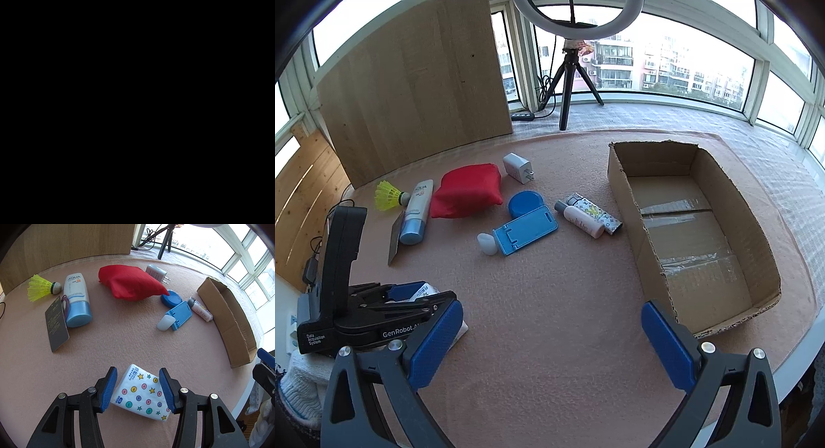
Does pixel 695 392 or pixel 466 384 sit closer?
pixel 695 392

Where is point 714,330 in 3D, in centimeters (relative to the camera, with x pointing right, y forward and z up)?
(13.5, 12.4, -7.5)

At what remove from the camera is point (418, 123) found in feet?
1.228

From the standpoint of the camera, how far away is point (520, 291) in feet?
0.764

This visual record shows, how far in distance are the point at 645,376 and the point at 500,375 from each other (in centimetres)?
14.7

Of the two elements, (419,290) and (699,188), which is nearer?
(419,290)

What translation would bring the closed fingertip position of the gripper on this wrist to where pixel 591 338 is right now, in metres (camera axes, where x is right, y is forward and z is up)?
(0.039, 0.066, -0.064)

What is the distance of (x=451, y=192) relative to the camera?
26.4 cm

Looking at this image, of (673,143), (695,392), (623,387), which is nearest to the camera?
(695,392)

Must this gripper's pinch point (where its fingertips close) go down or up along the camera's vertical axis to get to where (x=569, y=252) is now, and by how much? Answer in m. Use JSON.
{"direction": "up", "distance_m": 0.021}

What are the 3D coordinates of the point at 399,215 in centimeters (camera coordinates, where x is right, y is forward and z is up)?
(-27.2, 30.9, 4.3)

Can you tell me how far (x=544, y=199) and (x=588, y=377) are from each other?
237 mm

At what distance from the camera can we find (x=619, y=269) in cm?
23.4

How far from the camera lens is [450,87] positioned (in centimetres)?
33.1

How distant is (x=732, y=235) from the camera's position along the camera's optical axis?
0.218 metres

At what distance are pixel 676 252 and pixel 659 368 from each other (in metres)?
0.139

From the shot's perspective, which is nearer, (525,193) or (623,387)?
(623,387)

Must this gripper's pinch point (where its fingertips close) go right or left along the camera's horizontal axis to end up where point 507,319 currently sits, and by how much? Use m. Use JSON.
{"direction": "left", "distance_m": 0.049}

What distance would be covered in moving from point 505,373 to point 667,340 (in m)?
0.172

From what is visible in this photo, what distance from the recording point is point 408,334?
0.123 meters

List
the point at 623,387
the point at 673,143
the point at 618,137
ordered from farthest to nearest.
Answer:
the point at 618,137 > the point at 673,143 > the point at 623,387

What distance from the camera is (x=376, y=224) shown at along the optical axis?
1.087 ft

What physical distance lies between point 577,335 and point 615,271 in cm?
8.3

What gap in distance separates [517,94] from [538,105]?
7.4 centimetres

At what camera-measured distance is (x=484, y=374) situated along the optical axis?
0.598ft

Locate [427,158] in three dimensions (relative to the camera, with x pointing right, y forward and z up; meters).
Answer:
(-0.308, 0.436, 0.200)

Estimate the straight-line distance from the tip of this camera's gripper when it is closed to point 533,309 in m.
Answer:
0.101
